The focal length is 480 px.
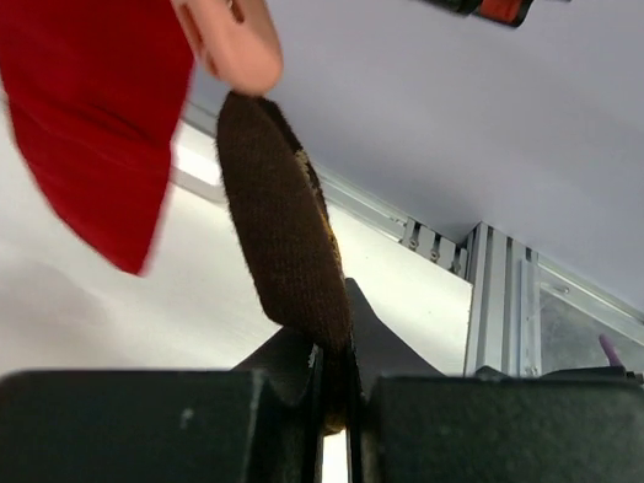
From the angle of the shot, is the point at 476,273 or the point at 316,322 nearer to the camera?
the point at 316,322

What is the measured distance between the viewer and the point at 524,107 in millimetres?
504

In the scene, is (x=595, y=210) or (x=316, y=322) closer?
(x=316, y=322)

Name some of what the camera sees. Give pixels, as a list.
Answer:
- red sock (74, 95)

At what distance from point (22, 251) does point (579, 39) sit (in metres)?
0.52

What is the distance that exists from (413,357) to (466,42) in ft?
1.54

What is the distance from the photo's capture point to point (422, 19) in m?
0.47

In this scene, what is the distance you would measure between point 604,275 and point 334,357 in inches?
25.76

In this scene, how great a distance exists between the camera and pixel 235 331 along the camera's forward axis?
39.4cm

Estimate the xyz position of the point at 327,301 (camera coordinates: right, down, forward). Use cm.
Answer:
(0.1, 1.2, 9.4)

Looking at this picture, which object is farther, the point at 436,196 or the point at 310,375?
the point at 436,196

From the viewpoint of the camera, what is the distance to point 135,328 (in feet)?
1.19

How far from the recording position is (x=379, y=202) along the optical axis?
59.0 centimetres

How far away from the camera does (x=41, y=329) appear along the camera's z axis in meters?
0.34

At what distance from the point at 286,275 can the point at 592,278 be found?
2.146ft

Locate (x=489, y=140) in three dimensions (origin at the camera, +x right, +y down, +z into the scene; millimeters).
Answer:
(192, -116, 542)

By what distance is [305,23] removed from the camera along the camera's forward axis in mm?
510

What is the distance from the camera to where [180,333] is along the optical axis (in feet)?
1.23
